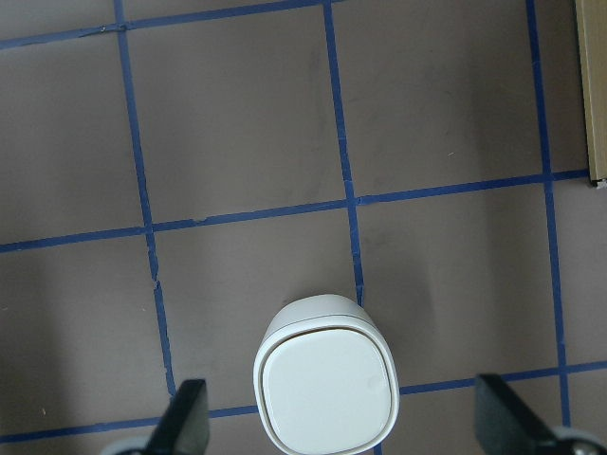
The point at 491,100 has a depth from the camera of 506mm.
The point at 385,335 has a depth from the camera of 531mm.
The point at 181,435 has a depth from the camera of 114mm.
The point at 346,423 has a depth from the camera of 398mm.
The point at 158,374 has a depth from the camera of 534mm.
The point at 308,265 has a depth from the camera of 522mm.
